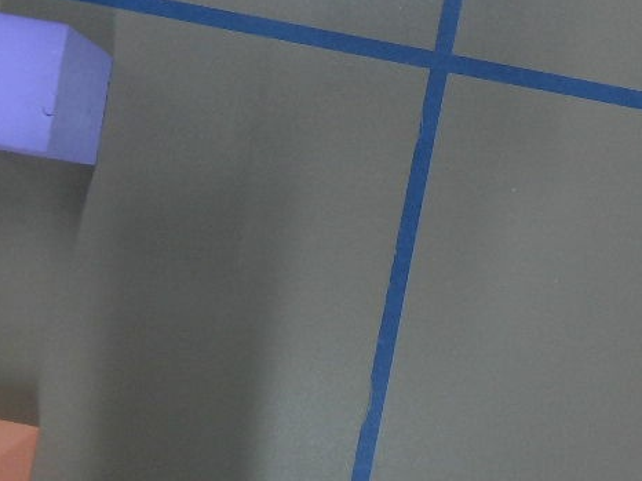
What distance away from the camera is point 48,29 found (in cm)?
29.4

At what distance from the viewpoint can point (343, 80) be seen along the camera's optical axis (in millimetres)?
354

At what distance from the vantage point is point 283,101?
35.5 cm

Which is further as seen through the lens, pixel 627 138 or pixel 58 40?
pixel 627 138

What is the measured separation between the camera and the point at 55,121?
0.980ft

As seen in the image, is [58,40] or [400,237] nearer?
[58,40]

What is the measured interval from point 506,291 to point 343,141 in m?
0.12

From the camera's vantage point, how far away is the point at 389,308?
0.36 m

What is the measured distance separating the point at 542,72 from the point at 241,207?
18.6 centimetres

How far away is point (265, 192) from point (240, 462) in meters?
0.15

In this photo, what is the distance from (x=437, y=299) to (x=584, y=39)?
170mm

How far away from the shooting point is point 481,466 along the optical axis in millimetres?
360

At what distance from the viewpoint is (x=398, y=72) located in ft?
1.16

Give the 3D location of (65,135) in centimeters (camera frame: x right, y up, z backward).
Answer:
(-12.5, 5.1, -31.3)

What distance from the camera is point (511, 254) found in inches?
14.02

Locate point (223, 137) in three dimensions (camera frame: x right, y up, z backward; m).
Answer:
(-0.054, 0.058, -0.356)

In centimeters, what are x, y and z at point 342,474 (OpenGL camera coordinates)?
(1.2, -13.1, -36.1)

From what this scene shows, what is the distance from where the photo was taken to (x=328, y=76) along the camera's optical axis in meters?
0.35

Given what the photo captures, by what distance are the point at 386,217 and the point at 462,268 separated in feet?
0.17

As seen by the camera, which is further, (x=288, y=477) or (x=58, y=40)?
(x=288, y=477)

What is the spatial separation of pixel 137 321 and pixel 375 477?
159 mm
